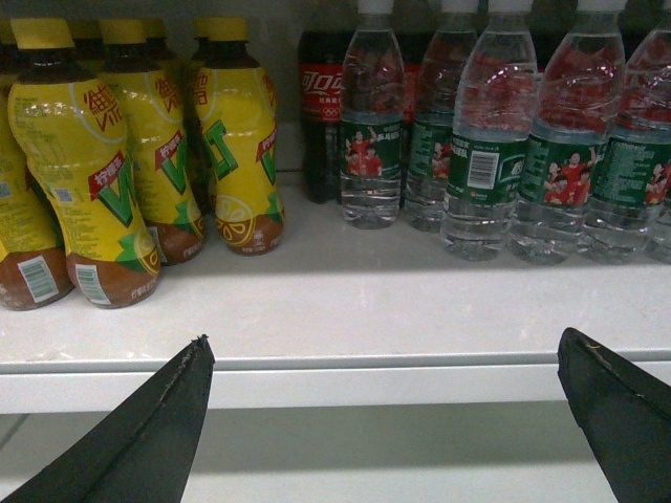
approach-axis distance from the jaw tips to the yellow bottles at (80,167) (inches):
7.7
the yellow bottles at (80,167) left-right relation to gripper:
left
